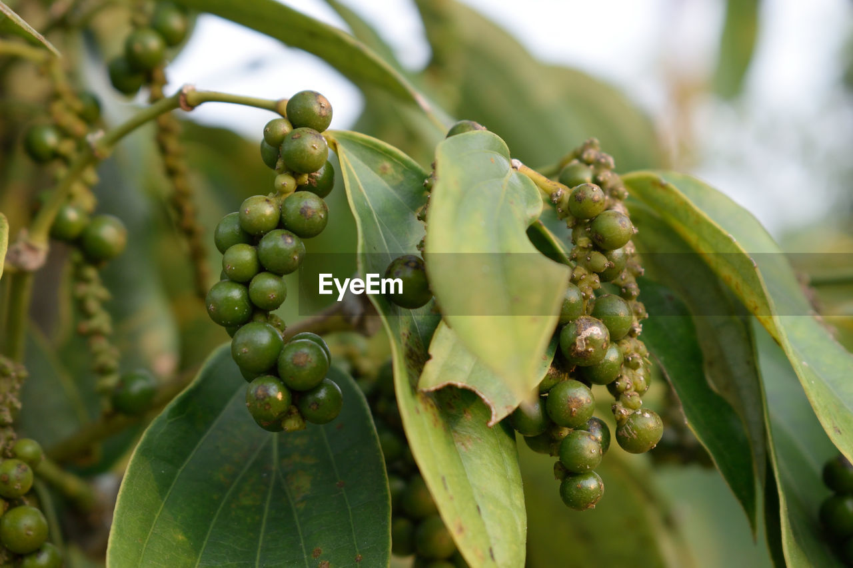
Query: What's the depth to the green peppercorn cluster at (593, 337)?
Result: Maybe 11.7cm.
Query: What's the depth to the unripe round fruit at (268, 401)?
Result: Maybe 11.7cm.
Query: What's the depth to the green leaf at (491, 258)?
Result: Maybe 10.7cm.
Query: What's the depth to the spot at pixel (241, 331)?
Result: Maybe 12.0cm.
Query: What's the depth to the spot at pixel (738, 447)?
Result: Maybe 14.4cm.
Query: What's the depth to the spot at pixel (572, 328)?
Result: Maybe 11.8cm.
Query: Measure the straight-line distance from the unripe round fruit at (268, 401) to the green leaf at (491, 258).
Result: About 2.9cm, straight-line.
